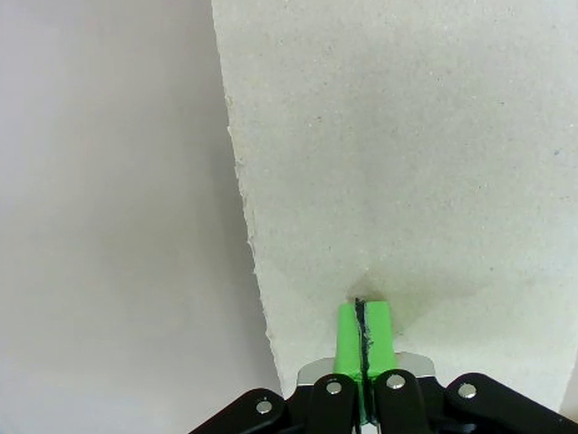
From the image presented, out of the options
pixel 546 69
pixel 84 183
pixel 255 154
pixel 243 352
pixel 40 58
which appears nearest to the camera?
pixel 546 69

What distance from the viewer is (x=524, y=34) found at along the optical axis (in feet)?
0.336

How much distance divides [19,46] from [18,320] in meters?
0.207

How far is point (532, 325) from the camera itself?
0.137m

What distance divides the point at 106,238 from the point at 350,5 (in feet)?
0.696

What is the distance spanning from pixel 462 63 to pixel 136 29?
6.69 inches

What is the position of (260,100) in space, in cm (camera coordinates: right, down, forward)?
(-0.8, -3.3, 12.7)

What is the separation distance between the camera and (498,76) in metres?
0.109

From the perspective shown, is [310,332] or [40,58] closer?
[310,332]

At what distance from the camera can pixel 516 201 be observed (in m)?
0.122

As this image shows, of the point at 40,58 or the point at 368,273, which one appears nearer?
the point at 368,273

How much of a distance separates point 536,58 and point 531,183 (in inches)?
1.43

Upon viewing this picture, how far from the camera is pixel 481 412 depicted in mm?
90

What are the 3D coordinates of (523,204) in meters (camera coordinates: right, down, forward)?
(0.069, -0.003, 0.122)

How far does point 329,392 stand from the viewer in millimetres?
101

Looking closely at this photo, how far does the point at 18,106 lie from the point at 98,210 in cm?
8.2

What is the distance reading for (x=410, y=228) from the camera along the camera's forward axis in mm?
133

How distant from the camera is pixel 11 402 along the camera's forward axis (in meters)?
0.359

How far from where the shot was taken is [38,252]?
0.276 meters

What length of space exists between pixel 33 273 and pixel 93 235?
0.068m

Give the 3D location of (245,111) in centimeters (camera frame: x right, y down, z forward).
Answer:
(-1.3, -3.0, 12.9)

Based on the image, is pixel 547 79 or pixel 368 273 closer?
pixel 547 79

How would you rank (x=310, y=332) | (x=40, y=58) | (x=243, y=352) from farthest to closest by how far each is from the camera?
1. (x=243, y=352)
2. (x=40, y=58)
3. (x=310, y=332)
